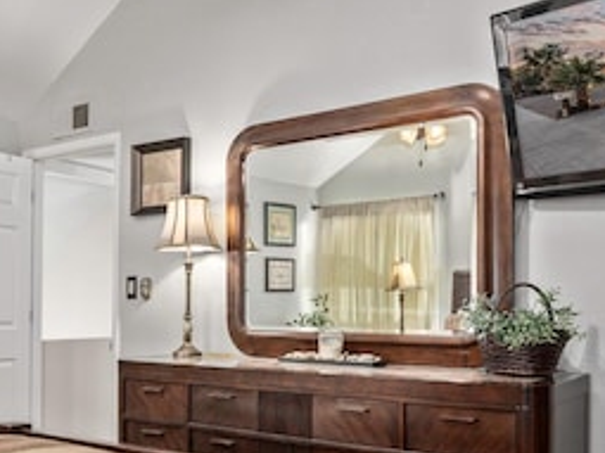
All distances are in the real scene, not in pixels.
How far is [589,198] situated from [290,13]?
163cm

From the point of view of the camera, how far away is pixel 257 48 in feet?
12.6

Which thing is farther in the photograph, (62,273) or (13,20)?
(62,273)

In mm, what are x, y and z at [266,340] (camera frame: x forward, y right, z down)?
(3572, -174, 541)

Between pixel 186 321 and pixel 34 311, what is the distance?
1.47 meters

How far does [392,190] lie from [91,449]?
5.62 ft

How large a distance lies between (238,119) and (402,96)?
34.6 inches

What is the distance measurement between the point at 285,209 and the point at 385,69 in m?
0.74

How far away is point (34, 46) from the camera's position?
4436mm

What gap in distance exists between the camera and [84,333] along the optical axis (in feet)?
19.1

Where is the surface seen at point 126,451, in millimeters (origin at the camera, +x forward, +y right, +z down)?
(2088, -501, 642)

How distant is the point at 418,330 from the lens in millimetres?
3160

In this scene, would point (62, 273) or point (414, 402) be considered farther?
point (62, 273)

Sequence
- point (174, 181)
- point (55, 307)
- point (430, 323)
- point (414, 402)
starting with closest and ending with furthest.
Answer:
1. point (414, 402)
2. point (430, 323)
3. point (174, 181)
4. point (55, 307)

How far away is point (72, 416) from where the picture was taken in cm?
499

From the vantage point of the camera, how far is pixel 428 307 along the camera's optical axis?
3147 mm

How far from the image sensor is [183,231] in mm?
3642

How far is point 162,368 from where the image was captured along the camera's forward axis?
10.4ft

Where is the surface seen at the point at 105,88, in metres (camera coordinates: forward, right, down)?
(4.45, -1.14, -0.78)

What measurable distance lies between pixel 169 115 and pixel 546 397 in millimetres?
2506

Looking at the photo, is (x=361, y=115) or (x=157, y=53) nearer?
(x=361, y=115)

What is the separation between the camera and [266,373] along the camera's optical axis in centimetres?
289

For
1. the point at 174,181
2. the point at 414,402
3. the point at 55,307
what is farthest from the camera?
the point at 55,307
